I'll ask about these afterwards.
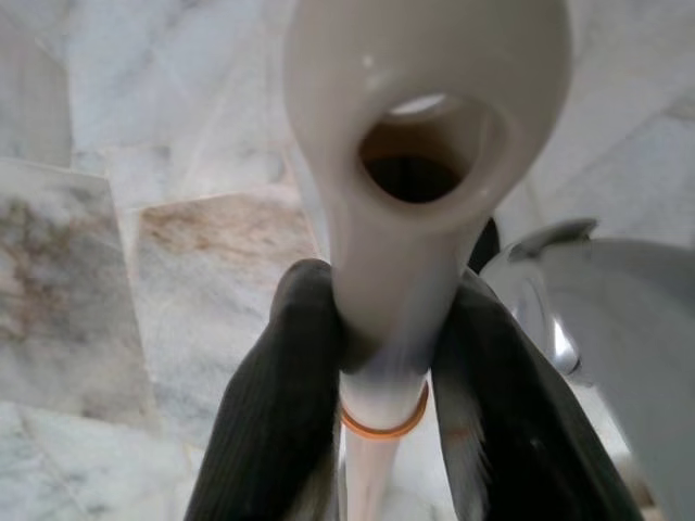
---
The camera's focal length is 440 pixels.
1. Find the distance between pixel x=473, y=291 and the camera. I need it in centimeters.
7.8 cm
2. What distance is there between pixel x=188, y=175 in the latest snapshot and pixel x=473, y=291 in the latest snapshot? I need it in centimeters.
66.6 cm
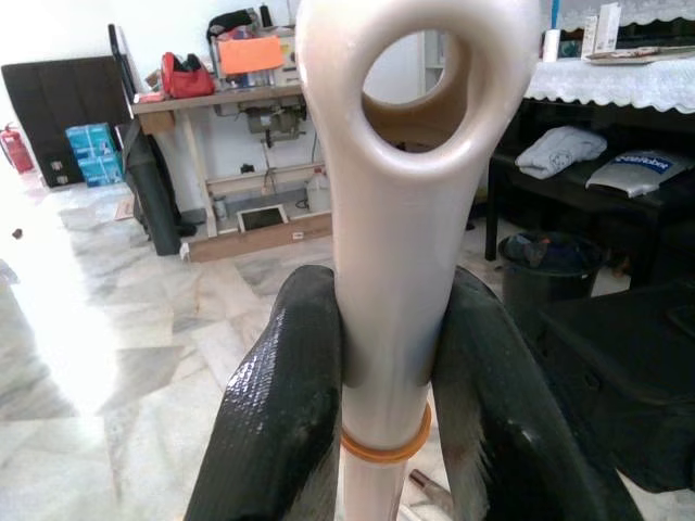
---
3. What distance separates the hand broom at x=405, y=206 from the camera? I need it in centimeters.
6.2 cm
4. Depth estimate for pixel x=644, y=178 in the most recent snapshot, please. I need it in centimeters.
107.3 cm
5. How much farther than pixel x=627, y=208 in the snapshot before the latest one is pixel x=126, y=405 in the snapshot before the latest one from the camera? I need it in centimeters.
18.2 cm
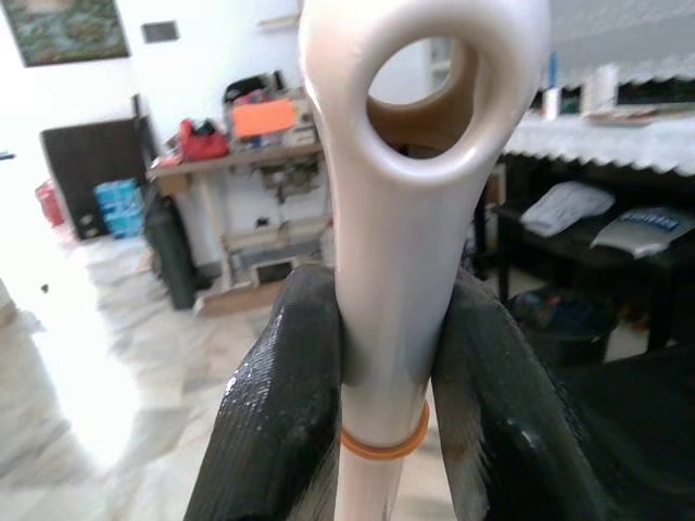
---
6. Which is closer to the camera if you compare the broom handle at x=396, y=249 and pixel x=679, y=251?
The broom handle at x=396, y=249
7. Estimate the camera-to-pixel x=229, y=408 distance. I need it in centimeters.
6.1 cm
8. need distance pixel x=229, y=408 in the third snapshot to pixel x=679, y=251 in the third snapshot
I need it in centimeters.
121.3 cm
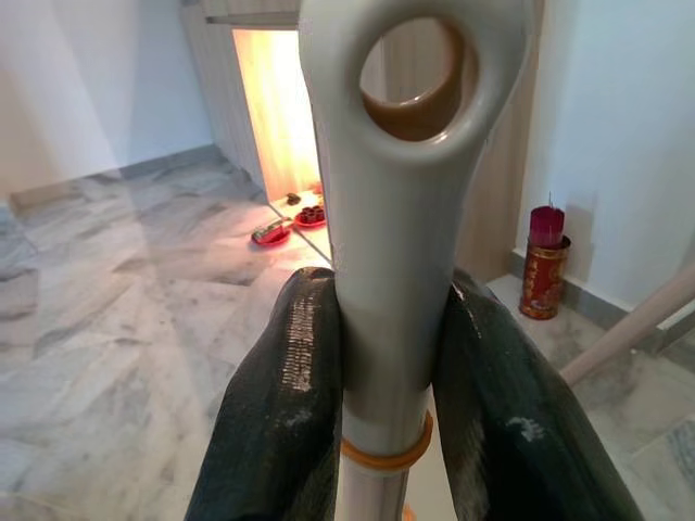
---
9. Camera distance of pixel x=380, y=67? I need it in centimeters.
85.3 cm
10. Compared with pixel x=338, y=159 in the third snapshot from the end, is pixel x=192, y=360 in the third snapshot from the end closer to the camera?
No
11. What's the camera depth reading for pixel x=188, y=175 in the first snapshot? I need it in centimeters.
67.2 cm
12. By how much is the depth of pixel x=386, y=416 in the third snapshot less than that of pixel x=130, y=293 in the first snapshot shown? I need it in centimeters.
62.9 cm
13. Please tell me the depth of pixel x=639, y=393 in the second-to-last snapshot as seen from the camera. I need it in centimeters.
89.8 cm
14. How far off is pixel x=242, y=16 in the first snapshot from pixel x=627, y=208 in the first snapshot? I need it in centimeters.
59.0 cm
